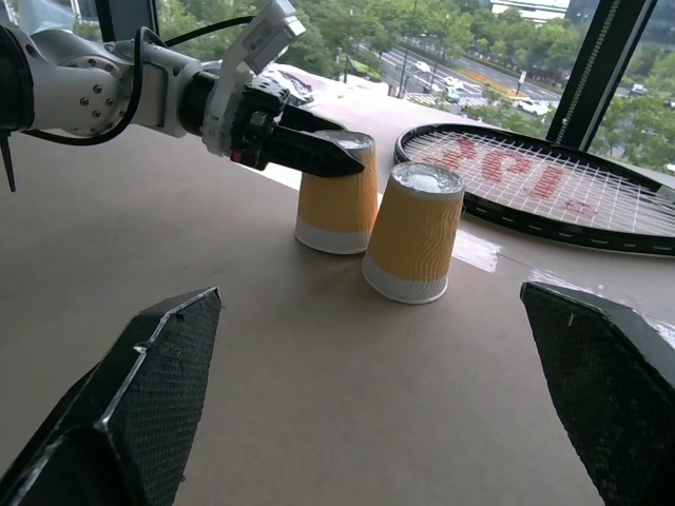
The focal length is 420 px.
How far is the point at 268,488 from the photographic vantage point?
0.589 ft

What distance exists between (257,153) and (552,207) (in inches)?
12.01

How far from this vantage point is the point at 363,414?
21.4 centimetres

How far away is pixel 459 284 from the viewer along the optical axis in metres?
0.32

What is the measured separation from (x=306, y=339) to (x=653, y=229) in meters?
0.36

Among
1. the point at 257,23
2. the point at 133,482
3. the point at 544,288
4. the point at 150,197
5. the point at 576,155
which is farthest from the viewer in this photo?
the point at 576,155

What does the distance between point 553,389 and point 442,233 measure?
0.613 ft

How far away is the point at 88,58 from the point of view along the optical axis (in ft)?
0.86

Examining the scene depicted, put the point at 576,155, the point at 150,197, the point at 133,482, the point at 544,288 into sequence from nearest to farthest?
1. the point at 133,482
2. the point at 544,288
3. the point at 150,197
4. the point at 576,155

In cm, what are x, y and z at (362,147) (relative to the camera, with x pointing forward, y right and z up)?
(29.2, 2.2, 7.5)

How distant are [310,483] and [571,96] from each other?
72.8 cm

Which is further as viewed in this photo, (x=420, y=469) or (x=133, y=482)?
(x=420, y=469)

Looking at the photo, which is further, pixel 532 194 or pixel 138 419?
pixel 532 194

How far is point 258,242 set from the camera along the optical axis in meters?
0.34

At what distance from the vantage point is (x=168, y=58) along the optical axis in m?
0.29

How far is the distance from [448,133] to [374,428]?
1.482 ft

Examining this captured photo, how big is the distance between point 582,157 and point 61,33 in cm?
55.6

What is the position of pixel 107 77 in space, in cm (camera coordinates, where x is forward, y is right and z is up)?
(27.0, -14.7, 11.6)

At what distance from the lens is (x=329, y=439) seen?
20.2 cm

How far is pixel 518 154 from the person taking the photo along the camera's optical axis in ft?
1.73

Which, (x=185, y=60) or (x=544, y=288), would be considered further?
(x=185, y=60)

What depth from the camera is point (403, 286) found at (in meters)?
0.29

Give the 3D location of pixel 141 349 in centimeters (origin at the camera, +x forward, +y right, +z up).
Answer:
(6.6, -3.0, -1.6)
